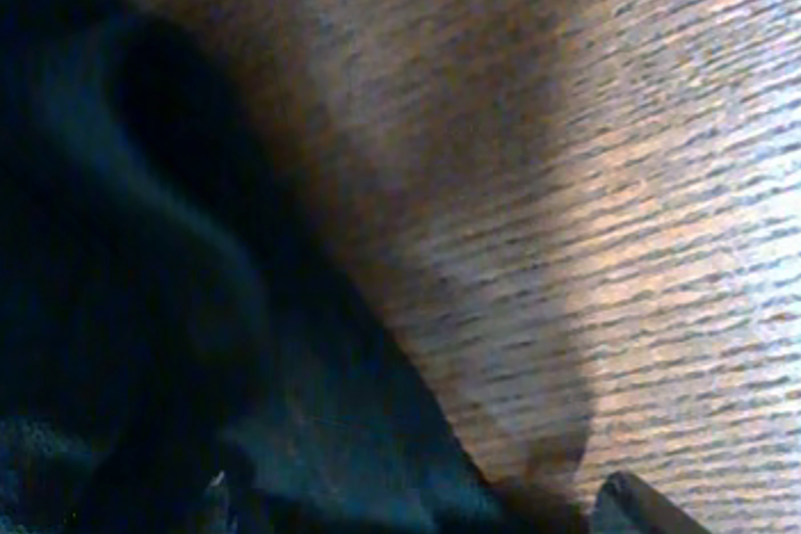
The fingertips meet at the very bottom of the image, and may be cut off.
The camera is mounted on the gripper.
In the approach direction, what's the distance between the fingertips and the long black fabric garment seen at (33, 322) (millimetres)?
15 millimetres
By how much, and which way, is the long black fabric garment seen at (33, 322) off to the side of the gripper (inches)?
Left by 2.0 inches
